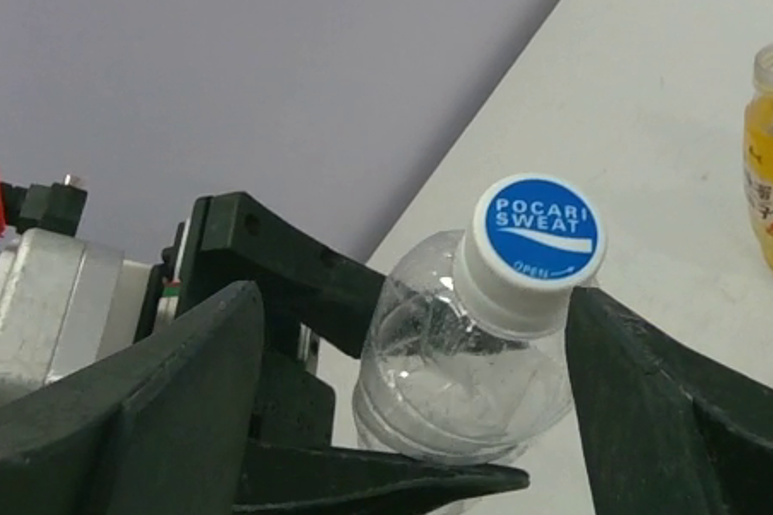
closest to end effector among the bluish label near column 541, row 221 and the shorter bluish bottle near column 460, row 394	the bluish label
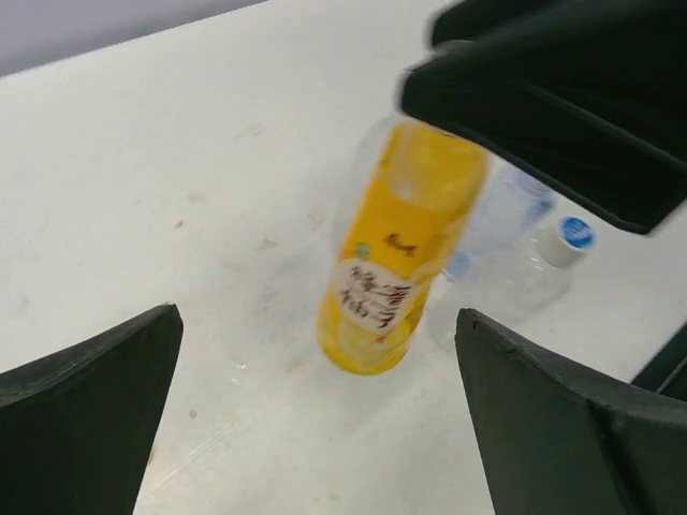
closest to end effector among the yellow bottle near column 430, row 168 and the cap near column 567, row 238	the yellow bottle
